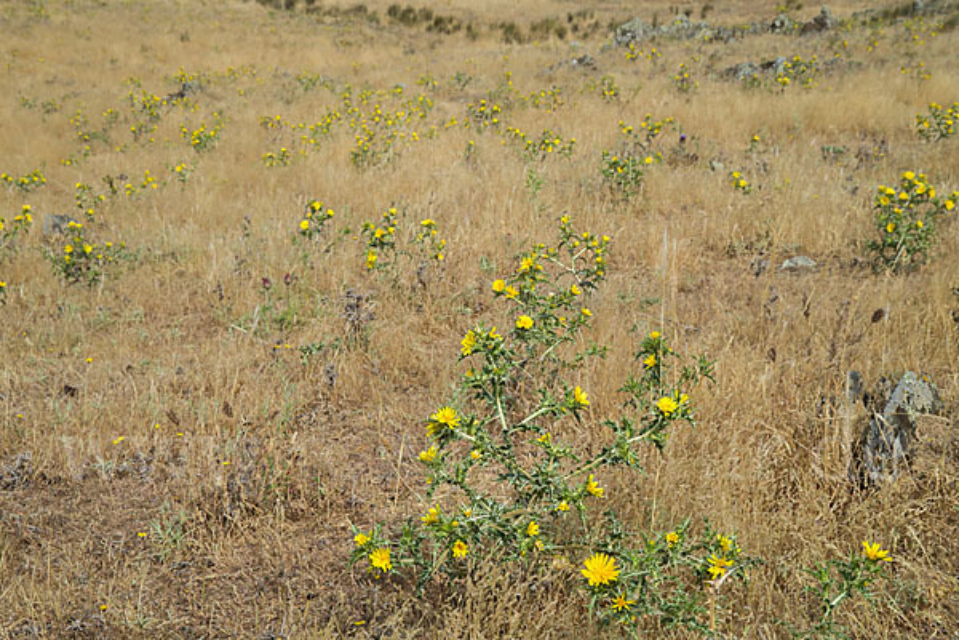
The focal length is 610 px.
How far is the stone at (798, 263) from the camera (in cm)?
439.1
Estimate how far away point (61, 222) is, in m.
5.42
